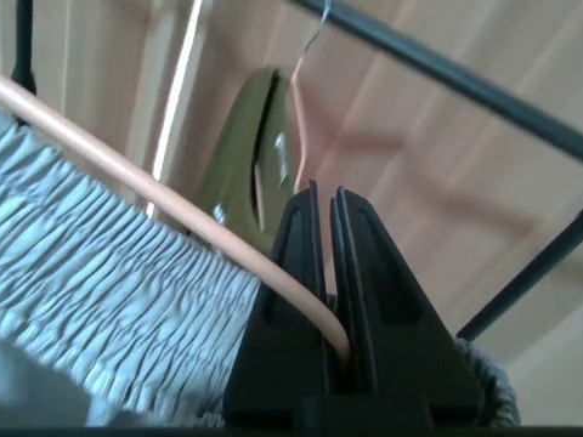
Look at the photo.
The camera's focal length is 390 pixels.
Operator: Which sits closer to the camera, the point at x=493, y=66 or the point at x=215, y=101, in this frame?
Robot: The point at x=493, y=66
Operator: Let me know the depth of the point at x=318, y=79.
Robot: 567 mm
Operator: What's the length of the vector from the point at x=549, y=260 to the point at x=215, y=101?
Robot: 522 mm
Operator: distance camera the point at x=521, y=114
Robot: 329 mm
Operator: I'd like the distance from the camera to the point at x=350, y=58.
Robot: 540 mm
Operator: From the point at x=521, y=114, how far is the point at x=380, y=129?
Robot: 276 mm
